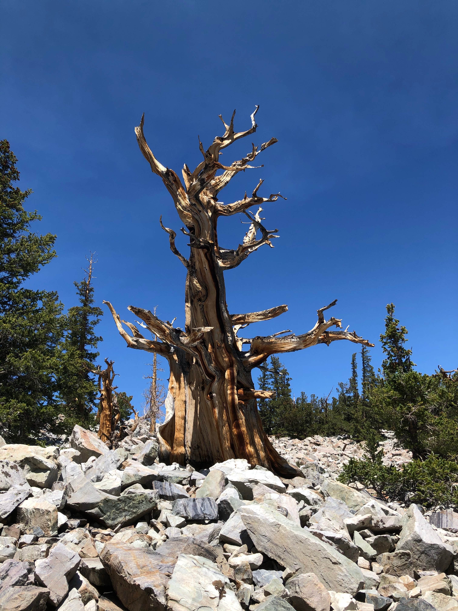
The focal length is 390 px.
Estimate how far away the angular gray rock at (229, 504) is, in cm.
410.9
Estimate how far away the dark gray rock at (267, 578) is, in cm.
298.0
